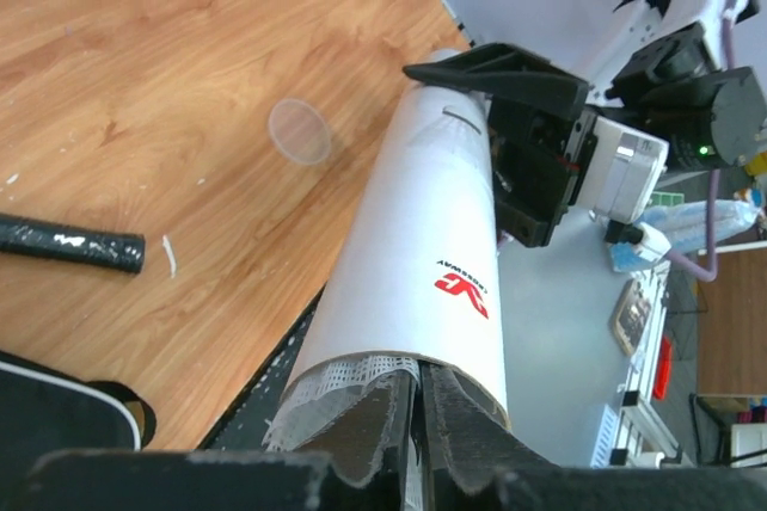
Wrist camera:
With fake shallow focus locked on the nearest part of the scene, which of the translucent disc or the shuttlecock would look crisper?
the shuttlecock
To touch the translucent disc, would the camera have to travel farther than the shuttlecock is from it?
yes
